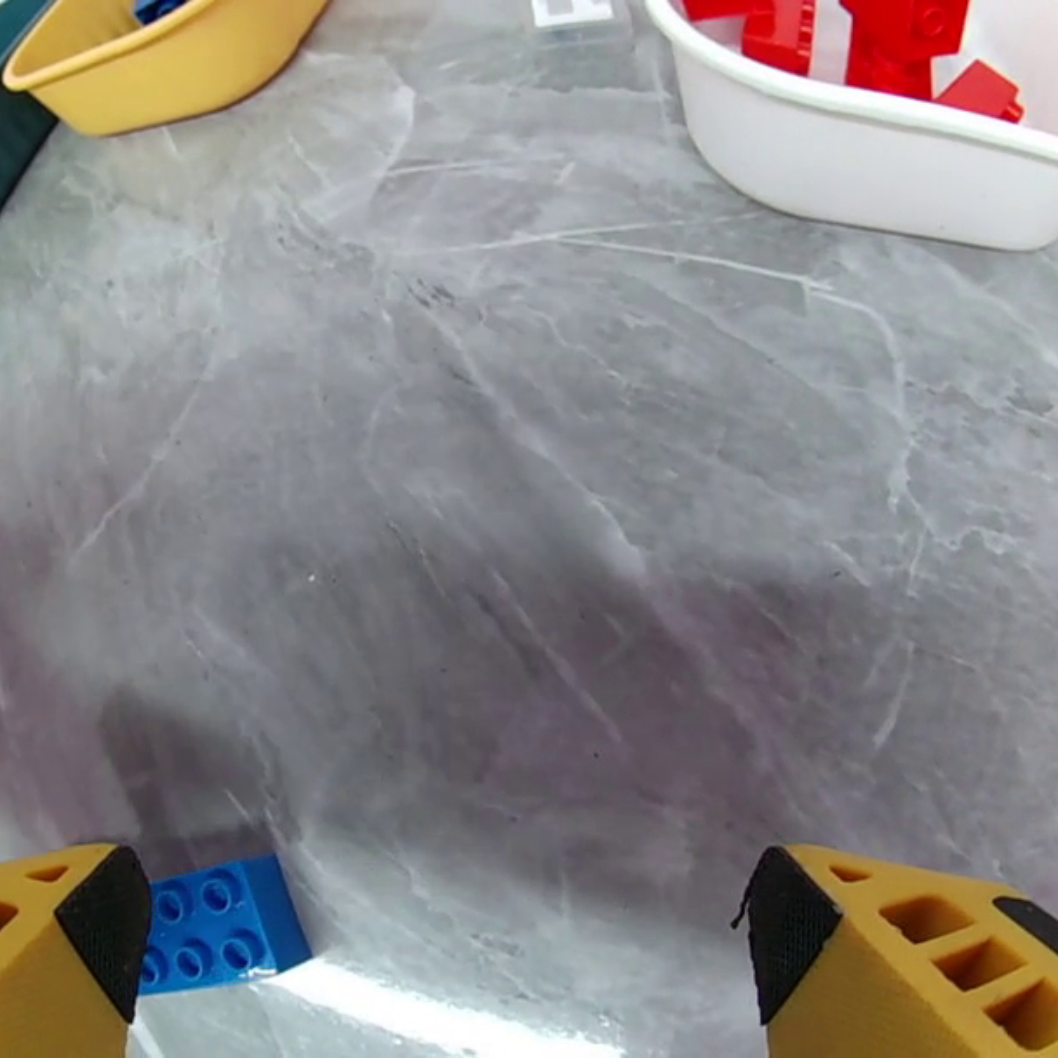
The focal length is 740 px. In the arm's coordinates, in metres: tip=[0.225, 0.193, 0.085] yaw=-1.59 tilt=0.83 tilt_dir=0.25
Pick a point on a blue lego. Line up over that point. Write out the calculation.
Blue lego: at (216, 924)
Where the gripper would land: (545, 838)
Gap right in the picture ≈ -0.080 m
Gap up in the picture ≈ -0.026 m
Picture right, in the arm's axes = (cos(yaw), sin(yaw)) = (cos(-1.59), sin(-1.59)) = (-0.019, -1.000)
Picture up, in the arm's axes = (-sin(yaw), cos(yaw)) = (1.000, -0.019)
Move = gap right * picture right + gap up * picture up = -0.080 * (-0.019, -1.000) + (-0.026) * (1.000, -0.019) = (-0.024, 0.080) m
Target = tip + move = (0.225, 0.193) + (-0.024, 0.080) = (0.201, 0.273) m
Length of the move = sqrt((-0.024)^2 + 0.080^2) = 0.084 m
Already lined up (within 0.02 m)? 0.084 >= 0.02, so no
